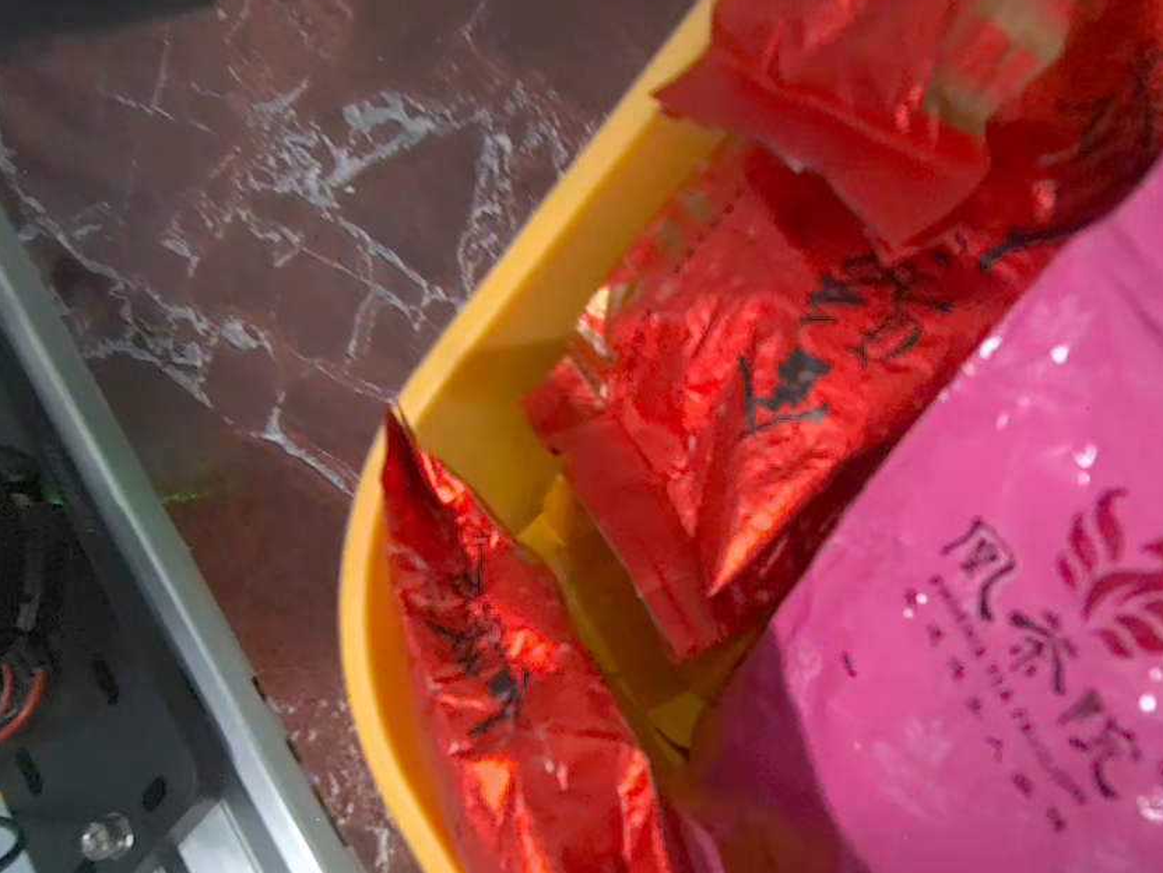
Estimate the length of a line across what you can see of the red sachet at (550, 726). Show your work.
Real size ≈ 2.4 cm
Edge pixels: (438, 774), (615, 699)
Size in the image = √((615 − 438)² + (774 − 699)²) = 192 px
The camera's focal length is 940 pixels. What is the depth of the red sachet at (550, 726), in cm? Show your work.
Distance from the camera = focal length × real size / size in the image = 940 × 2.4 / 192 = 11.8 cm
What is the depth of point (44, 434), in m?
0.283
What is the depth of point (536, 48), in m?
0.228
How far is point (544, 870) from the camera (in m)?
0.105
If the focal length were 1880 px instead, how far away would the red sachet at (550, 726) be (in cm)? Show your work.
Distance from the camera = focal length × real size / size in the image = 1880 × 2.4 / 192 = 23.5 cm
